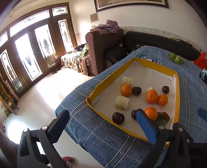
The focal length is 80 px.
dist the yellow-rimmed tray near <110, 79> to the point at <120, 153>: 21 centimeters
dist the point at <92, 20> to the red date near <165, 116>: 275 centimeters
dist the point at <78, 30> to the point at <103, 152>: 338 centimeters
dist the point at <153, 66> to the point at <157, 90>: 14 centimeters
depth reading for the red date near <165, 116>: 14 centimeters
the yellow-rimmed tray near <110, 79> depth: 25 centimeters
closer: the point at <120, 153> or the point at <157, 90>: The point at <120, 153>
